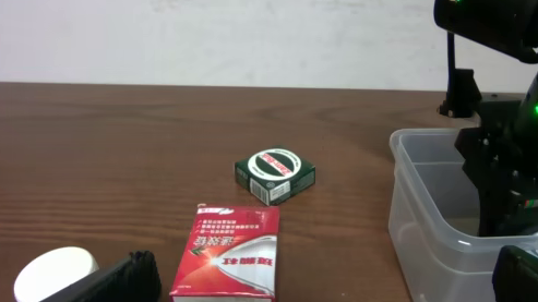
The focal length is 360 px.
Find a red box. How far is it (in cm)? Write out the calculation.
Pixel: (224, 280)
Edge pixels: (181, 260), (275, 263)
Size in pixels = sqrt((275 - 181)**2 + (263 - 260)**2) = 94 px
Real size ~ 6.9 cm
Distance = focal length * real size / size in pixels = 360 * 6.9 / 94 = 26.4 cm
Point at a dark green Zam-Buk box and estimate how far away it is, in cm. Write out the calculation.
Pixel: (275, 173)
Edge pixels: (247, 188), (303, 160)
Size in pixels = sqrt((303 - 247)**2 + (188 - 160)**2) = 63 px
Real size ~ 6.6 cm
Distance = focal length * real size / size in pixels = 360 * 6.6 / 63 = 37.7 cm
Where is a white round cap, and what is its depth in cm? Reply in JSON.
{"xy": [67, 264], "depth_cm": 16.5}
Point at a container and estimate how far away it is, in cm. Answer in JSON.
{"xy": [447, 258], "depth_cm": 22.8}
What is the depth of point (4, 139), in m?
0.440
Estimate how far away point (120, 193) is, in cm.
36.4
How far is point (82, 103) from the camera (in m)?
0.531
